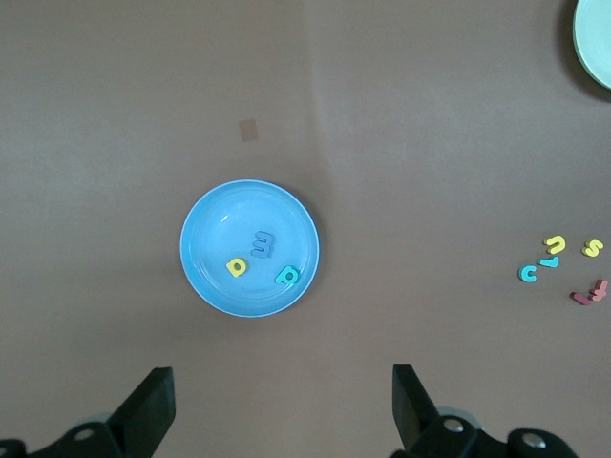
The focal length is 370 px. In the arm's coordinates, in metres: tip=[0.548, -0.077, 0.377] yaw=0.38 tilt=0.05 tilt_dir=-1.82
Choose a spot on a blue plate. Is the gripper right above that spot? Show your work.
Blue plate: at (249, 239)
Where the gripper would land: (309, 243)
Error right in the image ~ -0.088 m
Error up in the image ~ 0.007 m
Image right, in the arm's axes = (cos(yaw), sin(yaw)) = (cos(0.38), sin(0.38)) = (0.929, 0.371)
Image up, in the arm's axes = (-sin(yaw), cos(yaw)) = (-0.371, 0.929)
Move = error right * image right + error up * image up = -0.088 * (0.929, 0.371) + 0.007 * (-0.371, 0.929) = (-0.084, -0.026) m
New position = tip + move = (0.548, -0.077) + (-0.084, -0.026) = (0.464, -0.103) m
Distance to move = sqrt((-0.084)**2 + (-0.026)**2) = 0.088 m
Lined up (within 0.02 m)? 0.088 >= 0.02, so no
